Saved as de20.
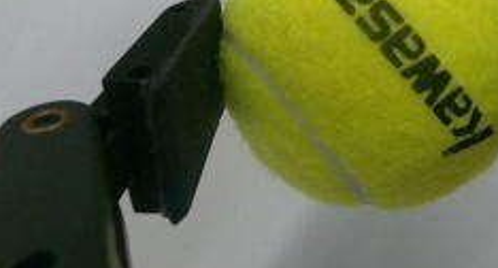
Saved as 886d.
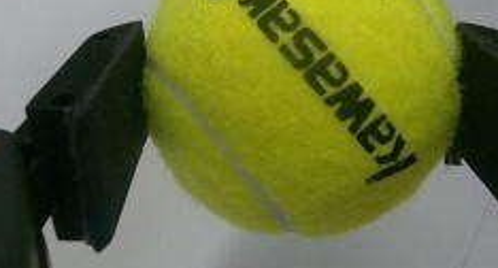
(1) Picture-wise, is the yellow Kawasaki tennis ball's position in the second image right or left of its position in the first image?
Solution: Left.
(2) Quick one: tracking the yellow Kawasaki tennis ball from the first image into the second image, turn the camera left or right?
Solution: Left.
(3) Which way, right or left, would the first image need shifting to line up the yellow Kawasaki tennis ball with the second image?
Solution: Left.
